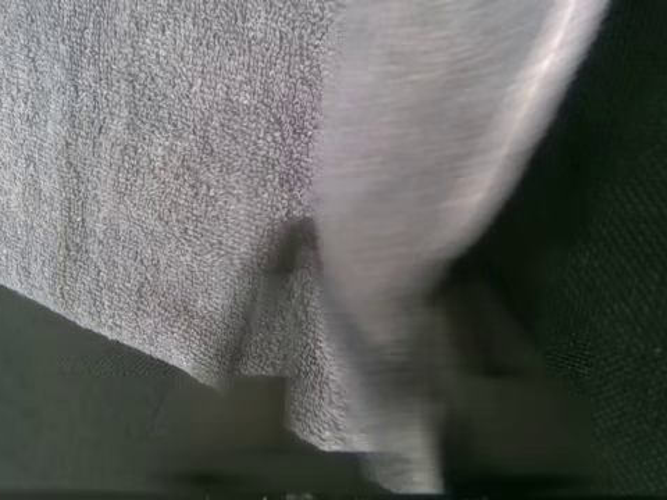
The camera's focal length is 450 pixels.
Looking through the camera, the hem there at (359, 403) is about 0.118 meters away.
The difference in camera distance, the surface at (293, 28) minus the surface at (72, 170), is -0.029 meters.
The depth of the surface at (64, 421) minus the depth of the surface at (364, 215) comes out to 0.109 meters.
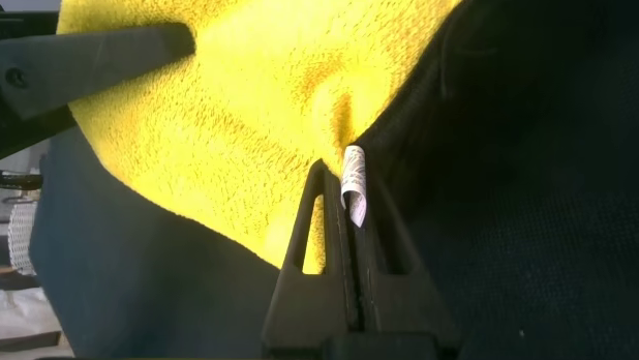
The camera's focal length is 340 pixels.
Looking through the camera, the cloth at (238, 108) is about 0.137 meters away.
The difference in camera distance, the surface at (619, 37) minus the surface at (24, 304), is -1.076 meters.
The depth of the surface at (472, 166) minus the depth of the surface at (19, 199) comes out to -1.451 meters.
